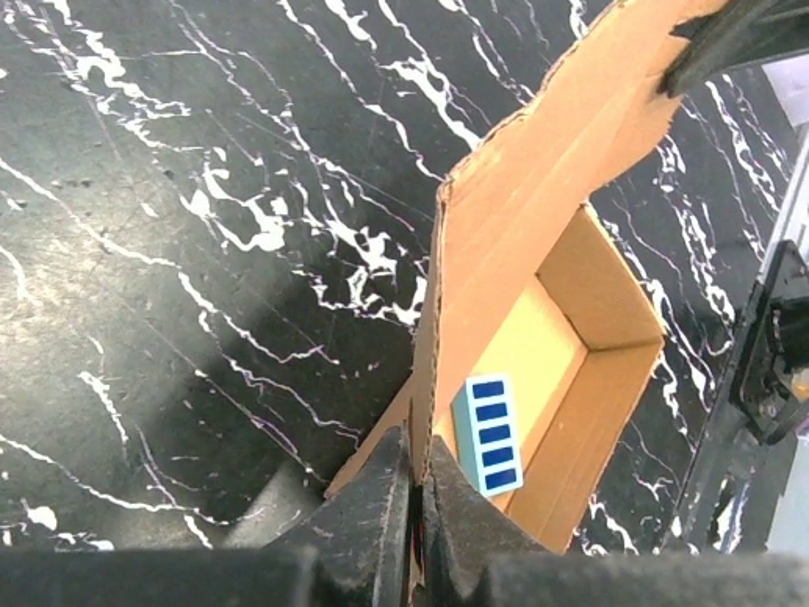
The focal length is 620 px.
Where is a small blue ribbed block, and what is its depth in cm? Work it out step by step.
Location: (482, 405)
Edges: (479, 376), (494, 495)
Size in the image = sqrt((494 - 479)^2 + (495 - 376)^2) = 120 px
Physical size ≈ 5.8 cm
Distance from the camera = focal length * physical size / size in the image = 620 * 5.8 / 120 = 30.0 cm
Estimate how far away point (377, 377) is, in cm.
28.1
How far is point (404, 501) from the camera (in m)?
0.103
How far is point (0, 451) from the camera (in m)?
0.191
